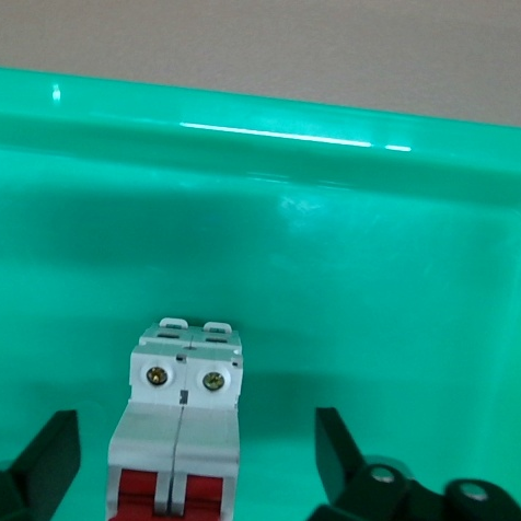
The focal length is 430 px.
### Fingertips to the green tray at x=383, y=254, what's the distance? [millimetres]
Around 98 millimetres, I'd say.

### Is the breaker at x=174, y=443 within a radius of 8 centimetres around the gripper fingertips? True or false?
true

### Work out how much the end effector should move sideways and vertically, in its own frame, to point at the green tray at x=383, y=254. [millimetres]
Go 75 millimetres right and 63 millimetres up.

